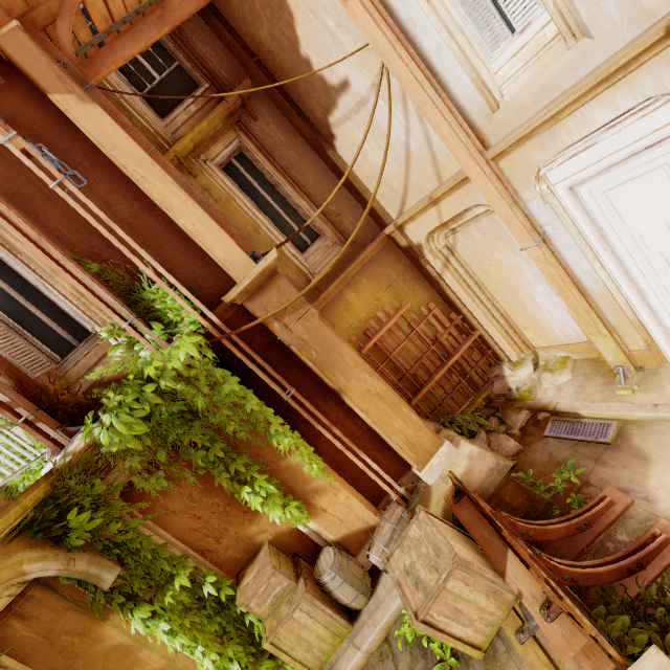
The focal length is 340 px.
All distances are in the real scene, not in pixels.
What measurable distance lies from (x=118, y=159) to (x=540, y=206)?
19.0ft

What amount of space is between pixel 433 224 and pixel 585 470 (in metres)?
4.83

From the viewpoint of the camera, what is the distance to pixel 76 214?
440 cm

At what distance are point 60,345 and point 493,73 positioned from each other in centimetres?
705

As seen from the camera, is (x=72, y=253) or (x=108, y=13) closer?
(x=72, y=253)

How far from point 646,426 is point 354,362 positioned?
4633 mm

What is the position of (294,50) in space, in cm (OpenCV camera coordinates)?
(-68, -476, 561)

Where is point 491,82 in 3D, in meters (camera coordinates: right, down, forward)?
(2.09, -3.37, 4.47)

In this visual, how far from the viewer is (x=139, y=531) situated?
450 cm

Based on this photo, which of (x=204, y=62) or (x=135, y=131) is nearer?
(x=135, y=131)

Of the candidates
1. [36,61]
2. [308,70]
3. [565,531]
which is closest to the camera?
[36,61]

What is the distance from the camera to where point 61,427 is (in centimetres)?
421

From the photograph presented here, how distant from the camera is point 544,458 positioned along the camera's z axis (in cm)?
600

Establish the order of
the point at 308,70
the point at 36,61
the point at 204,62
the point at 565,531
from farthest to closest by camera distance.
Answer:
the point at 204,62 → the point at 308,70 → the point at 565,531 → the point at 36,61

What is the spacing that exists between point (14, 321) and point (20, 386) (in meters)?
1.03

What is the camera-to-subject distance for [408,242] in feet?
22.3

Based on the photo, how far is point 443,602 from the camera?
3.43m

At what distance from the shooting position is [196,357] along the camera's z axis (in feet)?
13.9

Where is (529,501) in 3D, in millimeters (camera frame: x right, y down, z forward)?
(2978, 2560, 5137)

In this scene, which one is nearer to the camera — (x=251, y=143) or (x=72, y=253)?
(x=72, y=253)

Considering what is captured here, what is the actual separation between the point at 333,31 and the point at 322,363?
4992 mm

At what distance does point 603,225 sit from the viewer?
4.75 m

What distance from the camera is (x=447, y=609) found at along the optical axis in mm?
3449
